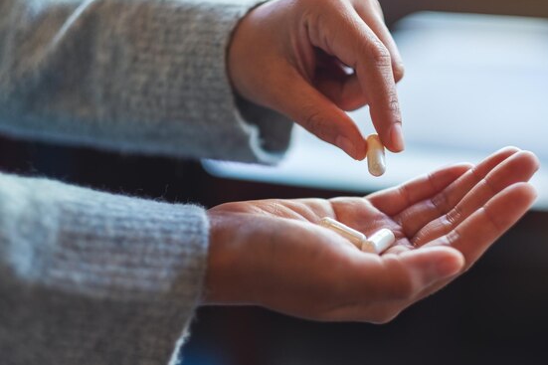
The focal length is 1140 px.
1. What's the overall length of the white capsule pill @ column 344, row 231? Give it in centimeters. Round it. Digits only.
2
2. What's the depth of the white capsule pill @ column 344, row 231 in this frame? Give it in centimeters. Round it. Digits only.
48
